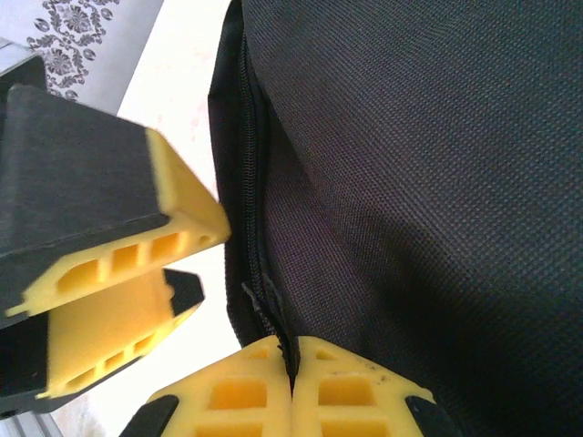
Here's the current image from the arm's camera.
how far is it the zipper track at (251, 181) to point (511, 381)
Give it in centimeters. Round it.
10 cm
How far is the zipper track at (251, 181) from where the picture was taken? Give it in centimeters. Round it.
14 cm
what depth is point (11, 340) at
Give it in centimeters. Round it.
12 cm
